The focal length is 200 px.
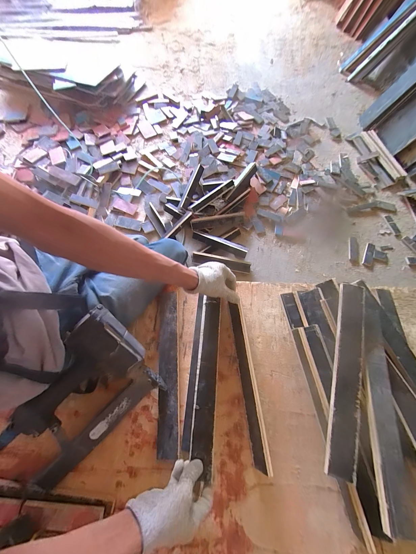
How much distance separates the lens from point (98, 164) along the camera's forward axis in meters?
1.661

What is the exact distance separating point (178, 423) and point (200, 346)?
6.78 inches

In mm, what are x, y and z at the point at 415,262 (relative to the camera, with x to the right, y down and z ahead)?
(1327, -92, 1263)

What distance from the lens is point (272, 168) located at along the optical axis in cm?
165.8

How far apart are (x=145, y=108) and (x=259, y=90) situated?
1220 mm

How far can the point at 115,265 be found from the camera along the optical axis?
14.13 inches

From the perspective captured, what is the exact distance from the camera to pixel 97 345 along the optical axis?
399 millimetres

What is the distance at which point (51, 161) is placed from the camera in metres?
1.668

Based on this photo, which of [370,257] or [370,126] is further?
[370,126]

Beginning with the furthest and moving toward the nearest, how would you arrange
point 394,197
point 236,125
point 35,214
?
1. point 236,125
2. point 394,197
3. point 35,214

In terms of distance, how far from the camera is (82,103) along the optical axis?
1.844m

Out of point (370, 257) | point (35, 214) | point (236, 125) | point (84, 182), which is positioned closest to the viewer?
point (35, 214)

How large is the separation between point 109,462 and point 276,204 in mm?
1622

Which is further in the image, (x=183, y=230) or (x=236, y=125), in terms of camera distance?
(x=236, y=125)

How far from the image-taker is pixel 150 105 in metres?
1.972

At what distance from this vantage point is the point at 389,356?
1.409ft

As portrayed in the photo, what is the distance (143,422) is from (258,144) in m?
2.064

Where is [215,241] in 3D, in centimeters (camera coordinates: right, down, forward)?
(4.9, -23.9, 132.7)

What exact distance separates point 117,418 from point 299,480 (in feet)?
1.315

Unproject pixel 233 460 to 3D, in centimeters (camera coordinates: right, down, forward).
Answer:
(5.4, 39.8, 42.8)

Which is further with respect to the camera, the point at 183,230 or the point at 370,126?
the point at 370,126

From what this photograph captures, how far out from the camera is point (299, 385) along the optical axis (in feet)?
1.558
